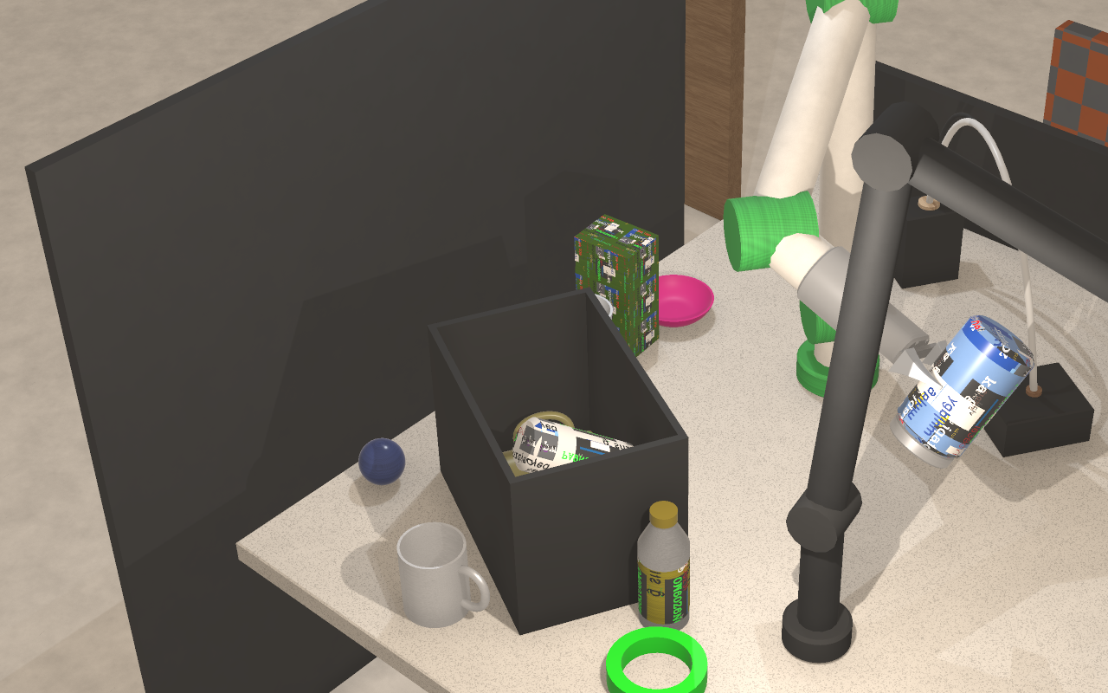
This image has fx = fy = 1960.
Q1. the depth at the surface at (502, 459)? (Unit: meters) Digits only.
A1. 2.06

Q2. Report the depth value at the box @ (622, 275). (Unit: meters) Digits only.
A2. 2.48

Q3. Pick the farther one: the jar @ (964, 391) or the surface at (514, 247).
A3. surface at (514, 247)

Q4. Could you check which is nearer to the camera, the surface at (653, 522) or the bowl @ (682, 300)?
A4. surface at (653, 522)

